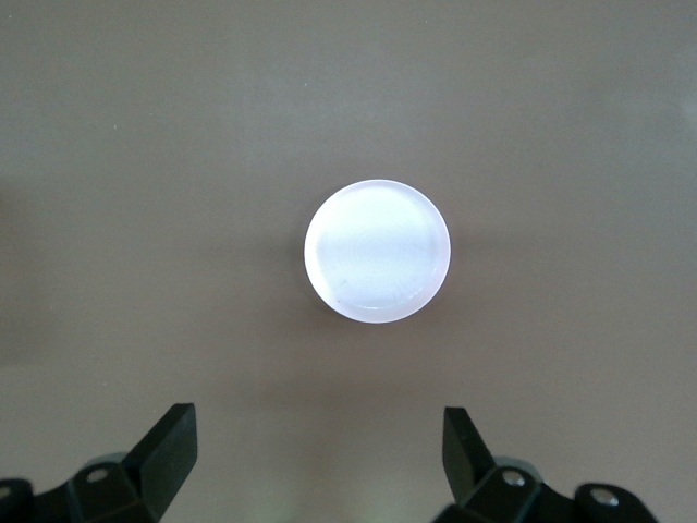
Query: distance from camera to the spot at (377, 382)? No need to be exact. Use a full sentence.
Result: From the look of it, the spot at (377, 382) is 23 inches from the camera.
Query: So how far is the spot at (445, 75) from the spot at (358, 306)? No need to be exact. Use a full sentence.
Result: Between the spot at (445, 75) and the spot at (358, 306), the distance is 12 inches.
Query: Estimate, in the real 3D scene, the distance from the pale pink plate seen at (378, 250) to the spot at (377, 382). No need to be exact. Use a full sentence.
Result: The segment joining the pale pink plate seen at (378, 250) and the spot at (377, 382) has a length of 7 inches.
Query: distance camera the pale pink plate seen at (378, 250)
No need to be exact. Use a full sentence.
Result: The camera sees the pale pink plate seen at (378, 250) at a depth of 21 inches.
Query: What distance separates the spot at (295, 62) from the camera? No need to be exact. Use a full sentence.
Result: Looking through the camera, the spot at (295, 62) is about 20 inches away.
